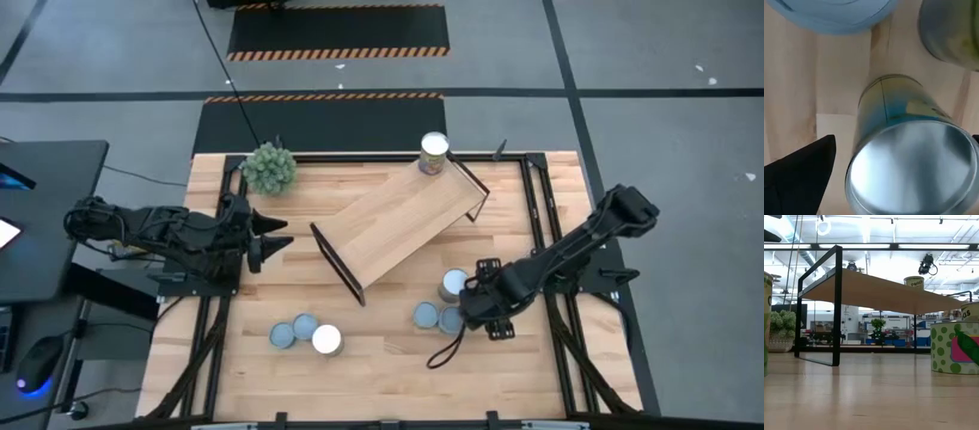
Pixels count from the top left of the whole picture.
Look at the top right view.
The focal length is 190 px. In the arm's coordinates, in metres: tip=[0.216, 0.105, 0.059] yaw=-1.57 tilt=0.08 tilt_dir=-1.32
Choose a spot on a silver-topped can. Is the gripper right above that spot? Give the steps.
Silver-topped can: at (914, 170)
Where the gripper would land: (907, 141)
Gap right in the picture: about 0.001 m
Gap up in the picture: about -0.007 m
Picture right, in the arm's axes = (cos(yaw), sin(yaw)) = (cos(-1.57), sin(-1.57)) = (0.001, -1.000)
Picture up, in the arm's axes = (-sin(yaw), cos(yaw)) = (1.000, 0.001)
Move = gap right * picture right + gap up * picture up = 0.001 * (0.001, -1.000) + (-0.007) * (1.000, 0.001) = (-0.007, -0.001) m
New position = tip + move = (0.216, 0.105) + (-0.007, -0.001) = (0.209, 0.104) m
Distance to move = sqrt((-0.007)^2 + (-0.001)^2) = 0.007 m
Lined up (within 0.02 m)? 0.007 < 0.02, so yes
